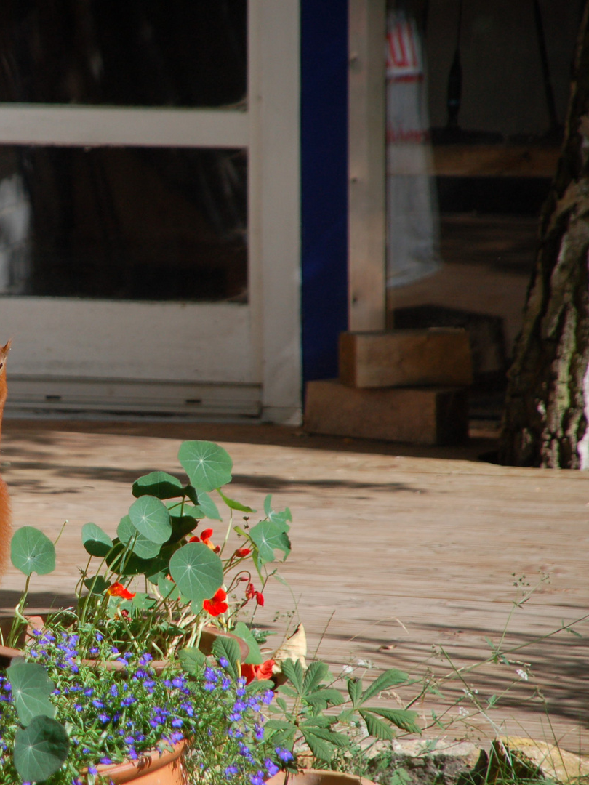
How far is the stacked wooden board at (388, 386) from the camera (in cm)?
1439.7
